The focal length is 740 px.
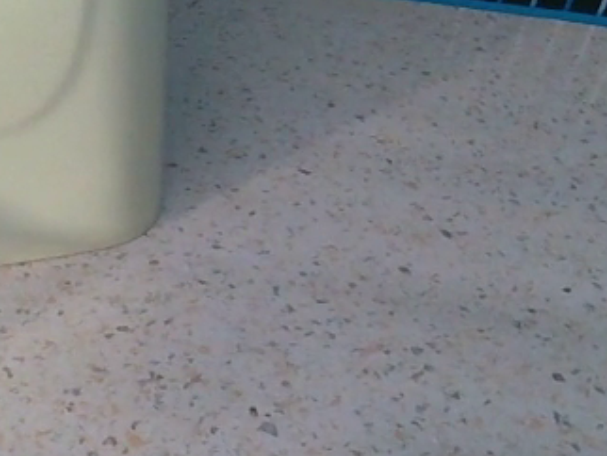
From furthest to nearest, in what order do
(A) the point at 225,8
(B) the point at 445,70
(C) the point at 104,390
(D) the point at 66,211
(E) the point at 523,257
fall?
(A) the point at 225,8 → (B) the point at 445,70 → (E) the point at 523,257 → (D) the point at 66,211 → (C) the point at 104,390

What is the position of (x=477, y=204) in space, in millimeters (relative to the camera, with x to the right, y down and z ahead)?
(64, -8, 286)

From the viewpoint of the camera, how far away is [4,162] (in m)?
0.205

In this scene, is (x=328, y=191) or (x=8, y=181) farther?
(x=328, y=191)

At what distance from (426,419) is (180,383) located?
71 millimetres

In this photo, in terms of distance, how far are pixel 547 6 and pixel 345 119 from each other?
0.186m

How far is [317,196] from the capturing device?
0.277 m

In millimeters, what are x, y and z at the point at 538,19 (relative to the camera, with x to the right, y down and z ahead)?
(118, -105, 408)

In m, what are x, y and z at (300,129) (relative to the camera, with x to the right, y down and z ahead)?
(-0.002, -0.039, 0.309)

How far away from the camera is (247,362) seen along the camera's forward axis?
21.5 cm

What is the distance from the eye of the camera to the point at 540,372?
228mm

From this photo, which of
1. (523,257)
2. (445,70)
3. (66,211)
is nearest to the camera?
(66,211)

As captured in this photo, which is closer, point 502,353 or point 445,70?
point 502,353

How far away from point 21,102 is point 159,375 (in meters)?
0.084

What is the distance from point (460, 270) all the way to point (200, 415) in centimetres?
10.7

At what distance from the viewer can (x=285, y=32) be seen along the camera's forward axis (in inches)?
14.56

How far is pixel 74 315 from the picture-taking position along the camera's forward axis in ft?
0.719

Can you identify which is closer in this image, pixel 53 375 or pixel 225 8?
pixel 53 375

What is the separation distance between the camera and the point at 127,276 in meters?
0.235

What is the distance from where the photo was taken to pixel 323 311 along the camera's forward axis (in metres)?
0.235

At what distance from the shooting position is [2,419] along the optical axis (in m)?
0.188

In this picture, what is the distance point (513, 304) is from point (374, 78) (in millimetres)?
139

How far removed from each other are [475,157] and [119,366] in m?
0.172
